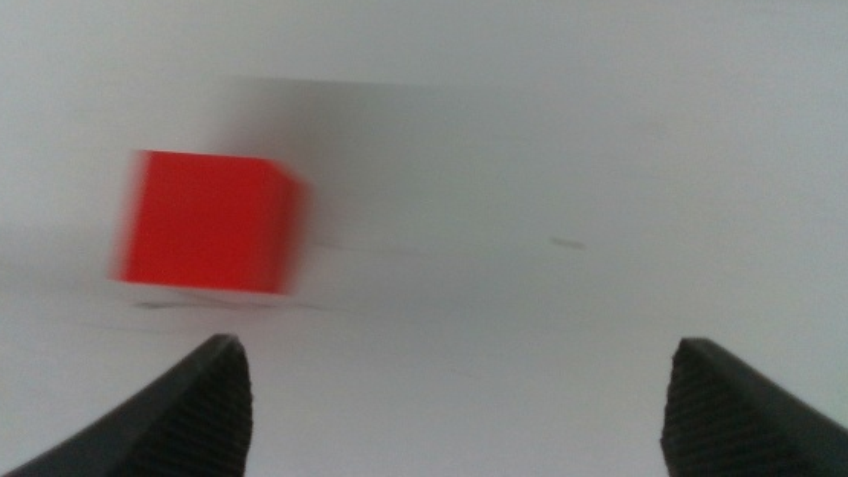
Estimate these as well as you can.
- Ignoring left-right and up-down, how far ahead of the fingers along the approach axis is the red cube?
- around 4.8 inches
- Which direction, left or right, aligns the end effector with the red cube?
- left
